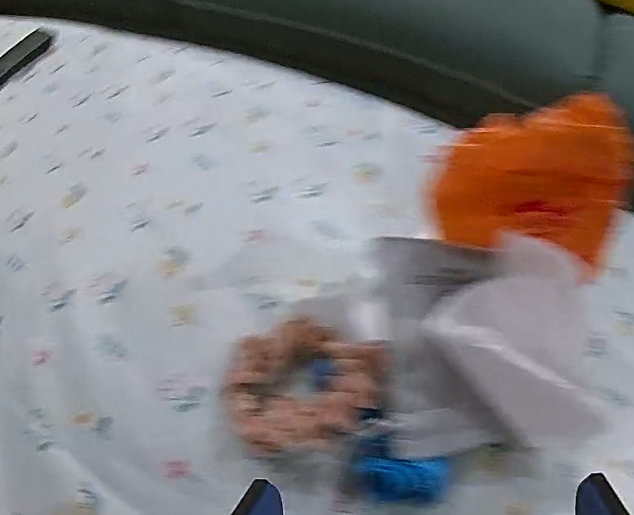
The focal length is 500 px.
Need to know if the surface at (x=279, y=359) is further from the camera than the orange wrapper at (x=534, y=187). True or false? True.
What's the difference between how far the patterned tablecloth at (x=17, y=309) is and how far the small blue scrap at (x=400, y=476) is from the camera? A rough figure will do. Roughly 59 millimeters.
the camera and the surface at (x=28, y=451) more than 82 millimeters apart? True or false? True.
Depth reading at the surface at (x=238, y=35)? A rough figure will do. Roughly 780 millimeters.
